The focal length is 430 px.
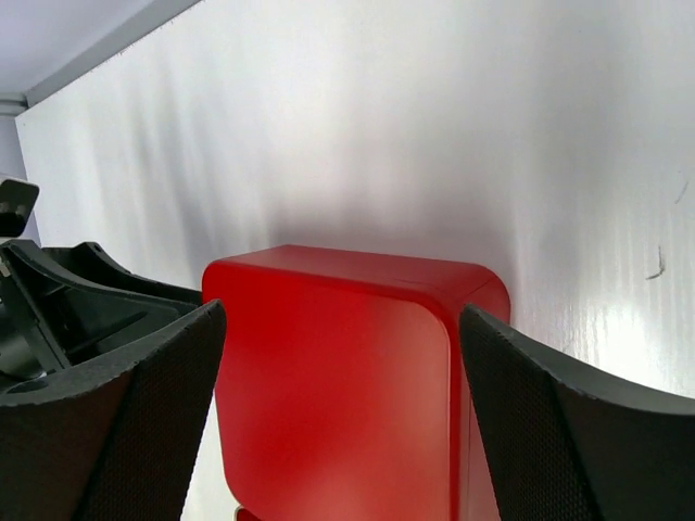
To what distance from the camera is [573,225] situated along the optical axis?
197mm

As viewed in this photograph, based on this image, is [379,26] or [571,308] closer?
[571,308]

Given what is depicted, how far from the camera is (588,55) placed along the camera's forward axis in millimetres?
182

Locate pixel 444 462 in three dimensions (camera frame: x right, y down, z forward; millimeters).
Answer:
(42, 89, 185)

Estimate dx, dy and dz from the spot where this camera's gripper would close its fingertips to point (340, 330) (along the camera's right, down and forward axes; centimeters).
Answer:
(-0.1, 1.7, 6.0)

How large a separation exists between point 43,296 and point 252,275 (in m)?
0.130

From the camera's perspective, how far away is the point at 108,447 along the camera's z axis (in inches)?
3.00

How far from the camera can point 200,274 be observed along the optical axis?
0.401 m

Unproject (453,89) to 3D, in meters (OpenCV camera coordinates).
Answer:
(0.054, -0.089, 0.221)

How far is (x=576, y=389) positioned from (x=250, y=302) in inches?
7.91

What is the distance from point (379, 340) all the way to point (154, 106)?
339 mm

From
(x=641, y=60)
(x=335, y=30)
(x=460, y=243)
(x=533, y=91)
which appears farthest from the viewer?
(x=335, y=30)

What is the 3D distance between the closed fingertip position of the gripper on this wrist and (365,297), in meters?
0.049

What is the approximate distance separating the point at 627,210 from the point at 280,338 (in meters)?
0.181

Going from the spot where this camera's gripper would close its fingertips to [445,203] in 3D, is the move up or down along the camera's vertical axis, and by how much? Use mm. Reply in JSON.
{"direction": "up", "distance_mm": 49}

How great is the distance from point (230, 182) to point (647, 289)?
291 millimetres

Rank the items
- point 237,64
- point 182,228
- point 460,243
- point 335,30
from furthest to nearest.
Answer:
point 182,228 > point 237,64 > point 335,30 > point 460,243

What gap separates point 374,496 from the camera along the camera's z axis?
215mm

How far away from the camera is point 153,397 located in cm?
9.3

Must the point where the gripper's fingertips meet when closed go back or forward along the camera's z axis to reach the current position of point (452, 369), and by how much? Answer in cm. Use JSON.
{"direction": "forward", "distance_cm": 2.6}

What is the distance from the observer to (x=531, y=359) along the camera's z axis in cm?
9.3

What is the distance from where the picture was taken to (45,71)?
54.1cm

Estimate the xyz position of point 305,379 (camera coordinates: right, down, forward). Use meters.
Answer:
(-0.024, 0.065, 0.232)

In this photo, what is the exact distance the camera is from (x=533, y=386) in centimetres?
9.0

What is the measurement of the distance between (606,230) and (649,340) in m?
0.052

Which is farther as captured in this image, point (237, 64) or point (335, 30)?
point (237, 64)

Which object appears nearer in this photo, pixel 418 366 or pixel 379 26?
pixel 418 366
